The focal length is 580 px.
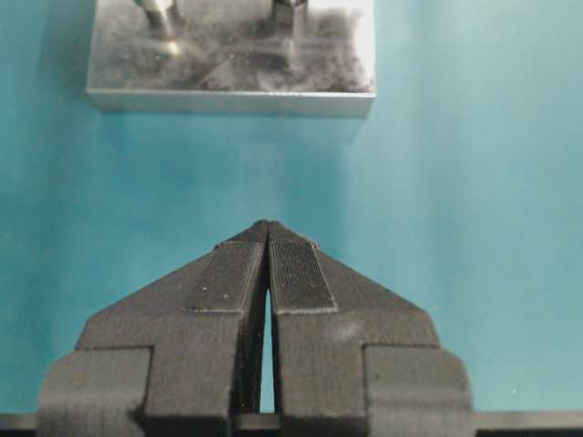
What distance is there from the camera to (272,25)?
1.025 ft

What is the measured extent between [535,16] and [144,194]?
0.821 ft

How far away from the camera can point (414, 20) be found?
34.1 centimetres

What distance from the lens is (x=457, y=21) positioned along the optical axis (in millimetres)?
341

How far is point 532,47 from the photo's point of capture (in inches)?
13.24

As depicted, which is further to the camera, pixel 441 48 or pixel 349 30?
pixel 441 48

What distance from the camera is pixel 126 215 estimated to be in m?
0.308

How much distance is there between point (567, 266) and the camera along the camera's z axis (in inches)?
11.85

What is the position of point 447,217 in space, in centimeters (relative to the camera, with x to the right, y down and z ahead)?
(8.9, 0.1, 30.8)

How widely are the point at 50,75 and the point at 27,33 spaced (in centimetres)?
3.2

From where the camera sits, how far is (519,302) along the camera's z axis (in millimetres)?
296

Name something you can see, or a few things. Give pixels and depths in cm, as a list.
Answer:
- plate (228, 91): 30.3 cm

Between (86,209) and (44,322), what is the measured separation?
6.2cm

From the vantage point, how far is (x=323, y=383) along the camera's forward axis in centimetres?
7.4

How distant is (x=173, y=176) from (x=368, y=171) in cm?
10.6

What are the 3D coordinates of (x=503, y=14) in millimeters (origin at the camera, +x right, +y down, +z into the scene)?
(132, -119, 342)

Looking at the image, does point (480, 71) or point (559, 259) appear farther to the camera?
point (480, 71)

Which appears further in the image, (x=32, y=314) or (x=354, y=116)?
(x=354, y=116)
